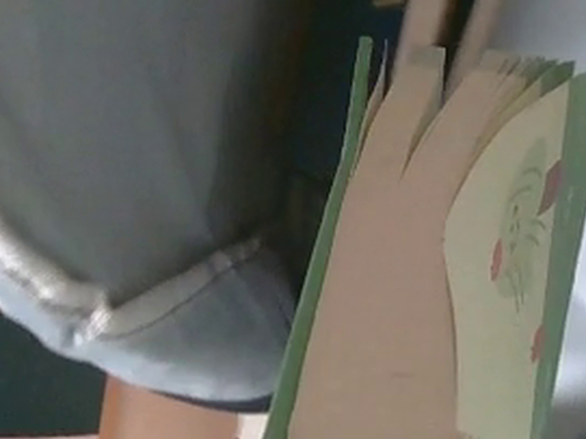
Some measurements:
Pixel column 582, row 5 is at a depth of 329 mm.
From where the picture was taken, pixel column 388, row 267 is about 90 mm away.
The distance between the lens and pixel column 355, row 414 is 74 mm.
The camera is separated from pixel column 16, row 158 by 236 mm.
